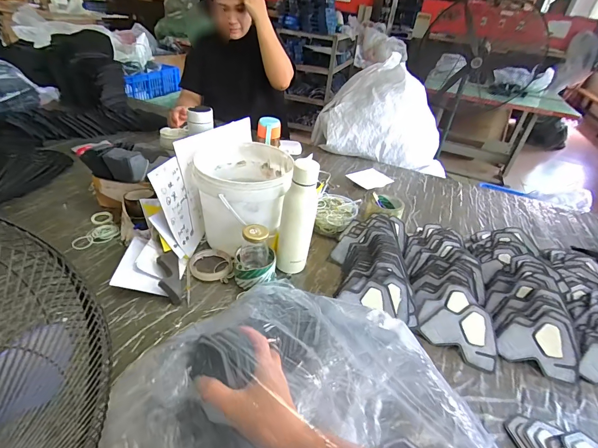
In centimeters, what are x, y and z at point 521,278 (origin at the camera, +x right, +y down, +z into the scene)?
(43.6, 10.7, 64.4)

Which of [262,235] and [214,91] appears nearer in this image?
[262,235]

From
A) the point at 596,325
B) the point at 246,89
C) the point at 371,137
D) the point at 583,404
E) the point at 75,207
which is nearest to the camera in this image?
the point at 583,404

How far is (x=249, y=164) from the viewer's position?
785mm

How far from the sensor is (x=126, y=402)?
35.6 cm

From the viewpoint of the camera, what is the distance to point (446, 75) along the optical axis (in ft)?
7.159

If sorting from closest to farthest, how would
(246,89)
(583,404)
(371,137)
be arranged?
(583,404), (371,137), (246,89)

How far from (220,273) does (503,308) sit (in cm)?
54.9

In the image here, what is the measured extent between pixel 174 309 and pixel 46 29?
1574mm

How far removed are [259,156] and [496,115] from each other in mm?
2297

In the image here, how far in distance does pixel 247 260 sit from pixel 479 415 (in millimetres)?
462

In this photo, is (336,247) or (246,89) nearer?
(336,247)

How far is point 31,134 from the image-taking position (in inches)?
40.45

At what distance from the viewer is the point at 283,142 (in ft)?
3.867

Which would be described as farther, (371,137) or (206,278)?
(371,137)

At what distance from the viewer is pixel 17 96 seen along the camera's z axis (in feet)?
3.795

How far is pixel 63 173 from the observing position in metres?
0.939

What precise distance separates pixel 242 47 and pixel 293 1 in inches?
58.75

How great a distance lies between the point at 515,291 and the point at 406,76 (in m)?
0.792

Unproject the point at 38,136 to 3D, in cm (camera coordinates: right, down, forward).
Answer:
(-82.5, -27.7, 104.0)

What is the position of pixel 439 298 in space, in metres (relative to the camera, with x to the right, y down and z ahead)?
(0.263, 0.140, 0.616)

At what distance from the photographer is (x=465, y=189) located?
3.509ft

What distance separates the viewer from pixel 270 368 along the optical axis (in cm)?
39.1
